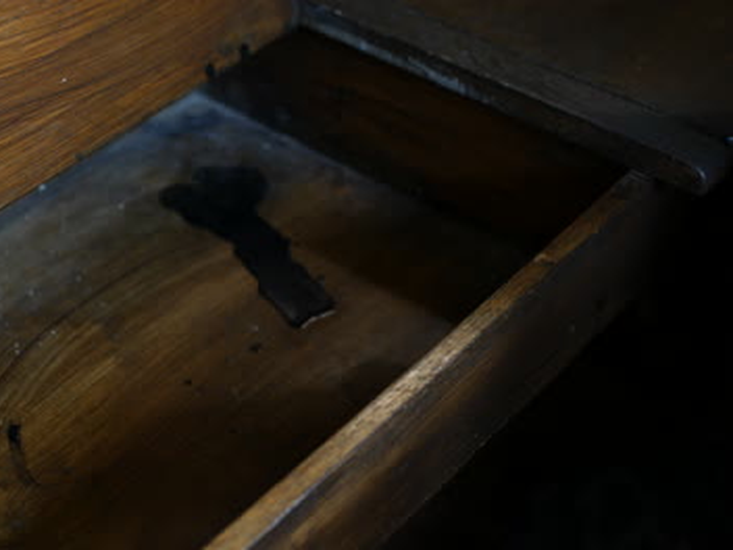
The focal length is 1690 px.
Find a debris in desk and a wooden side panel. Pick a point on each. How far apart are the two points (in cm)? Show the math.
Debris in desk: pixel (250, 236), depth ≈ 68.9 cm
Wooden side panel: pixel (419, 136), depth ≈ 68.3 cm
Gap across the image ≈ 7.9 cm
Depth gap = 68.9 − 68.3 = 0.6 cm
Straight-line distance = √(gap across the image² + depth gap²) = √(7.9² + 0.6²) = 7.9 cm
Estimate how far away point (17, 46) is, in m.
0.59
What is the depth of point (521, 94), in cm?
63.6
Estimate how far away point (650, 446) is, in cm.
71.8
